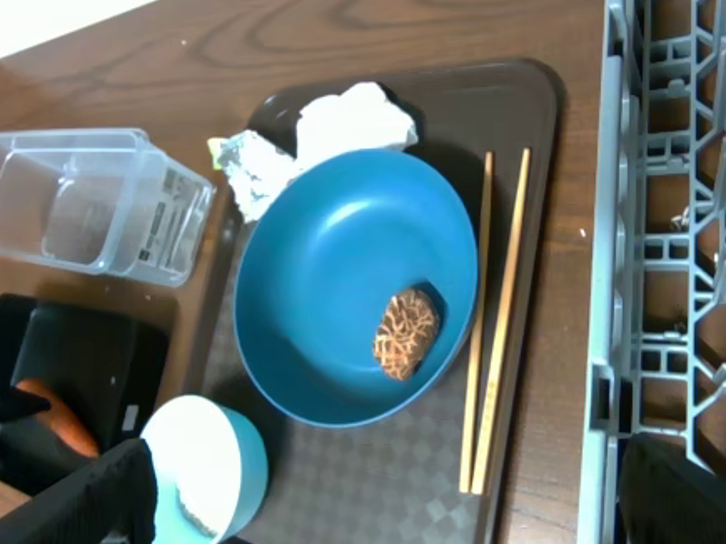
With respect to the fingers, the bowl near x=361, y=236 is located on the left.
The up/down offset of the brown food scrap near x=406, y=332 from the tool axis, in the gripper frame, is 11.5 cm down.
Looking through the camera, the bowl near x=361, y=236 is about 44.3 cm away.
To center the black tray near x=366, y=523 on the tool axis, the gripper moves 2.0 cm to the left and 24.4 cm down.
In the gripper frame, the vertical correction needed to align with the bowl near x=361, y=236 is 7.6 cm down.
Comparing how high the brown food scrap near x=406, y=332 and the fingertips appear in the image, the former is higher.
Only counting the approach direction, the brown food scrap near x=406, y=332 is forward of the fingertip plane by 25.9 cm.
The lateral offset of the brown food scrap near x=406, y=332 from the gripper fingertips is 0.8 cm to the right.
